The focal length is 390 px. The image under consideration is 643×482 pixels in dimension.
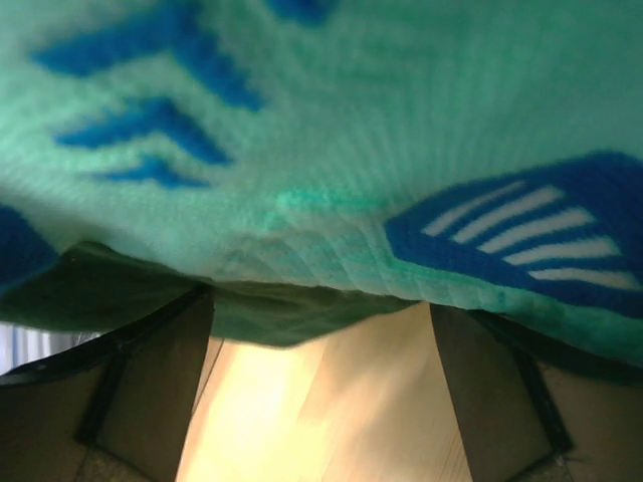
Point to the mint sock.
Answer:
(302, 141)

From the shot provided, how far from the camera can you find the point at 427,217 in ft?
0.256

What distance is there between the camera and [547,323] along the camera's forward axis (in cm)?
9.3

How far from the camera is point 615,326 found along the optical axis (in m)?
0.085

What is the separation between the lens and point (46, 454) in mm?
60

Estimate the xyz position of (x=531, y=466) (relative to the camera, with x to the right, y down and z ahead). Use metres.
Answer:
(0.039, 0.042, 0.074)

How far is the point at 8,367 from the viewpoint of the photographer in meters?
0.395

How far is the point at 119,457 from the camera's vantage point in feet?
0.254

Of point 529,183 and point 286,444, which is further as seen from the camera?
point 286,444

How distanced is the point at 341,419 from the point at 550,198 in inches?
5.53

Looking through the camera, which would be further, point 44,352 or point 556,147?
point 44,352

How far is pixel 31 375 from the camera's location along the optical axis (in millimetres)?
70

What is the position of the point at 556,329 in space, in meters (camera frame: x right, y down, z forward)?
(0.055, 0.020, 0.093)

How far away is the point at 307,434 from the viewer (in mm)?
184

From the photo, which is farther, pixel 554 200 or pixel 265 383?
pixel 265 383

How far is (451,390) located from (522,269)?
52mm

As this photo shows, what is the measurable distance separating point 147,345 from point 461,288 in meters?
0.077

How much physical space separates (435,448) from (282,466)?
0.077 meters
